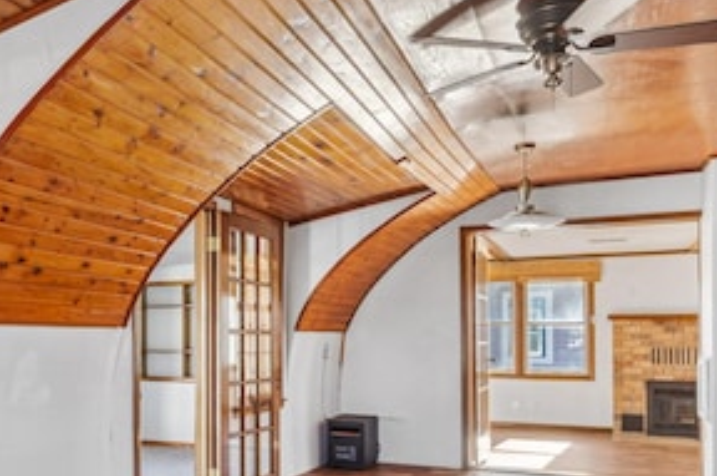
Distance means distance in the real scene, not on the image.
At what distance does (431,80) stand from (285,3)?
4.49 feet

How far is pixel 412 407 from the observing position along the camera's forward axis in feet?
24.5

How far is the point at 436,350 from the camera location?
24.5ft

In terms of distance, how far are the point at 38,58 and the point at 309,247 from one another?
14.0 ft

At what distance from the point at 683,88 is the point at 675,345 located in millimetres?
6590

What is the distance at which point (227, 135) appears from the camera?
11.3 feet

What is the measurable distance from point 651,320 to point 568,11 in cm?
811

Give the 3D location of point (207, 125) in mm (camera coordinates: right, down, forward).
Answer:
(-650, -473, 3279)

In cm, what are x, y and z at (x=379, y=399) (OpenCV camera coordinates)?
(18, 160, 760)

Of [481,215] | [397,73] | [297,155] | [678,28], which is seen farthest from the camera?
[481,215]

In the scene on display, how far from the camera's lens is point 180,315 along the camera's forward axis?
8504 mm

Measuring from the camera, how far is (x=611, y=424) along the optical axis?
33.9 ft

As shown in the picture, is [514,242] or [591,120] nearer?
[591,120]

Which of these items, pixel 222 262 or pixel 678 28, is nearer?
pixel 678 28

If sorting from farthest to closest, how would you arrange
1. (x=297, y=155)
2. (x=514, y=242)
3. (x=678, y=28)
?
(x=514, y=242) > (x=297, y=155) > (x=678, y=28)

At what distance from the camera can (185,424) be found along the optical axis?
8.17 metres

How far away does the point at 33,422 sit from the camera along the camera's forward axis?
3428 mm

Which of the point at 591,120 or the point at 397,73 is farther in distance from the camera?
the point at 591,120

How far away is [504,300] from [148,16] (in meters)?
9.12

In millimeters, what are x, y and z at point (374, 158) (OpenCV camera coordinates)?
(67, -495, 5161)

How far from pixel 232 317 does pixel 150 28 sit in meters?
3.23

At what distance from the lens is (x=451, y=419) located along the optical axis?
734 centimetres

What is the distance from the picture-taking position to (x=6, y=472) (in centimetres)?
322
